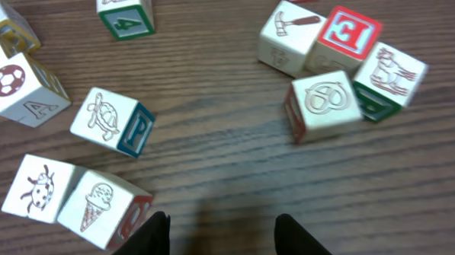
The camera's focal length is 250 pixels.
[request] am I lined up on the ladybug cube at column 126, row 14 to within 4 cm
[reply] No.
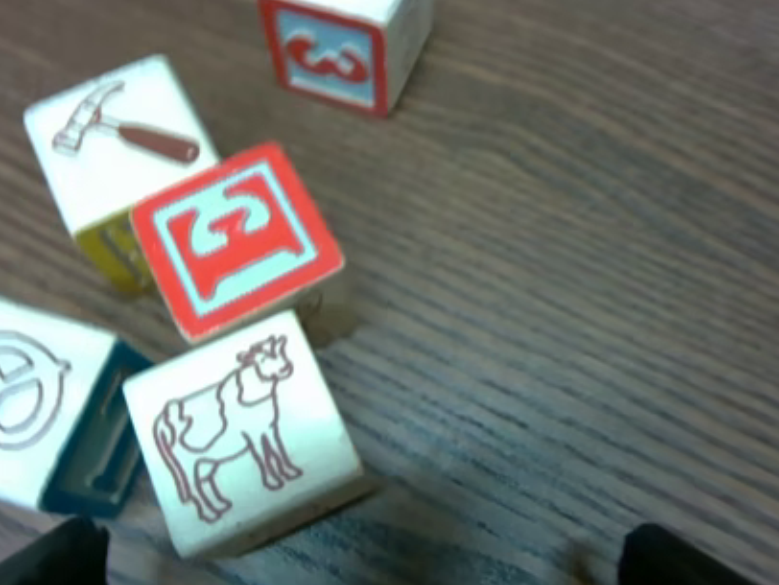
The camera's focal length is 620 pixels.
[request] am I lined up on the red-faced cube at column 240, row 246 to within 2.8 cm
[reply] No.
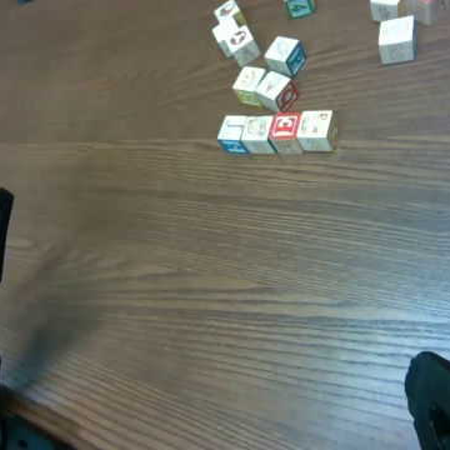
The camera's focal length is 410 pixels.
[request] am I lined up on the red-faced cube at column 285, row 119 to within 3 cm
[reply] No.
